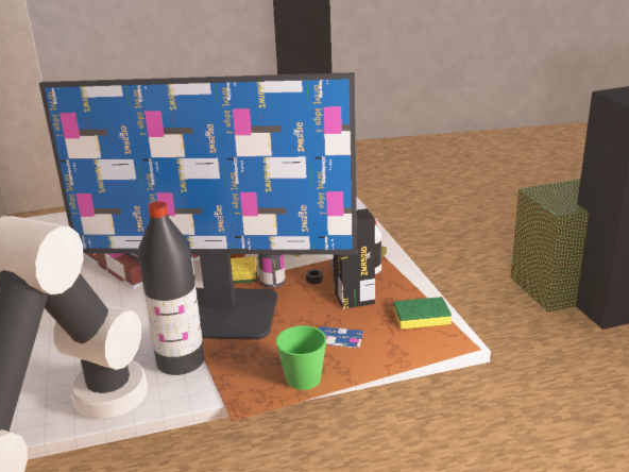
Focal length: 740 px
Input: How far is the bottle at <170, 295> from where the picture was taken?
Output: Approx. 1.22 m
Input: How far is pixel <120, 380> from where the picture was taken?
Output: Approx. 1.22 m
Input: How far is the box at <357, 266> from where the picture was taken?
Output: Approx. 1.43 m
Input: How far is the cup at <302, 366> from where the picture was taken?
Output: Approx. 1.22 m
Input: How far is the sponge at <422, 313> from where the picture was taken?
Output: Approx. 1.41 m
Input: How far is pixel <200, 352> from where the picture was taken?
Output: Approx. 1.31 m
